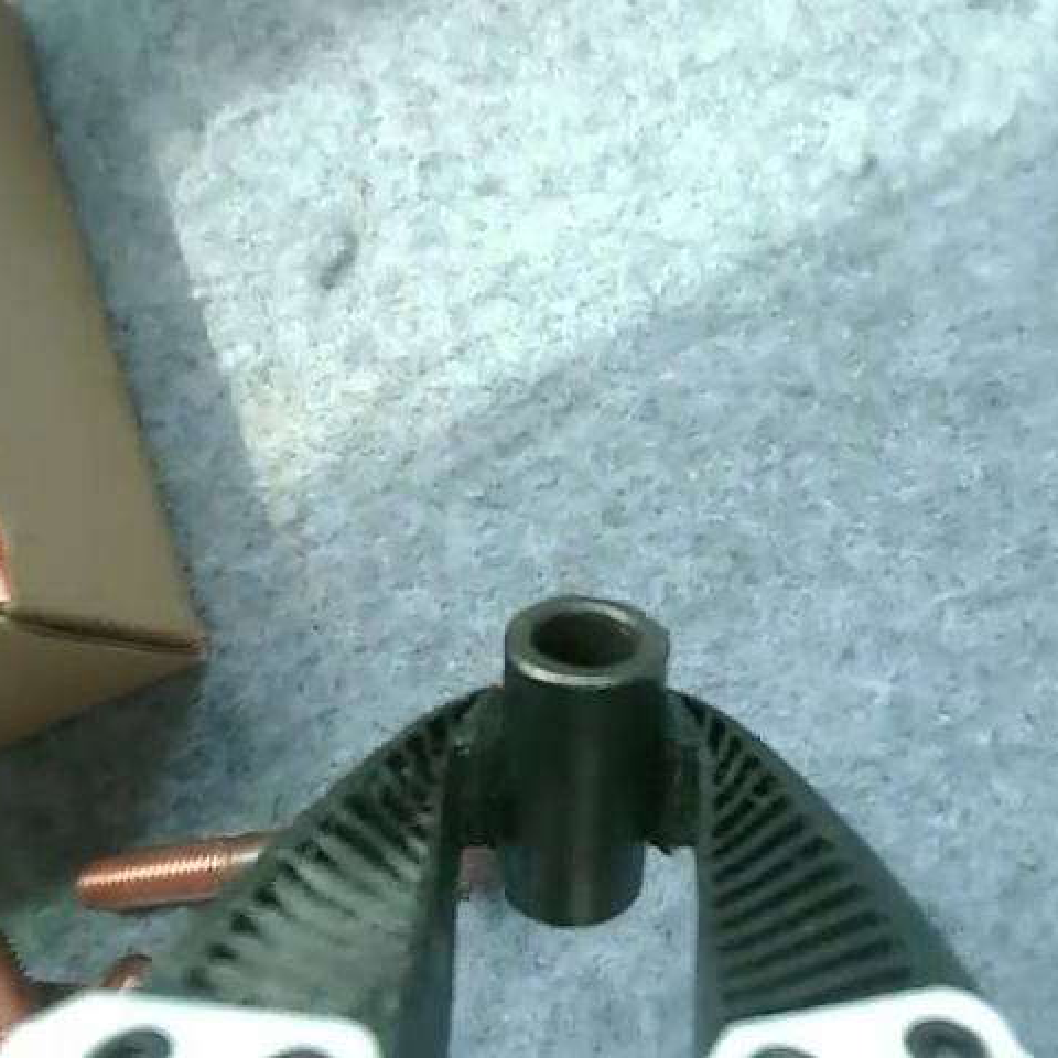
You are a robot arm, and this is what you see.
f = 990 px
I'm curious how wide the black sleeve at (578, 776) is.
1.9 centimetres
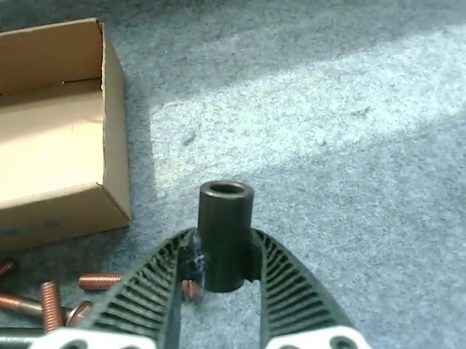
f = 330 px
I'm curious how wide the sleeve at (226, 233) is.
1.8 centimetres
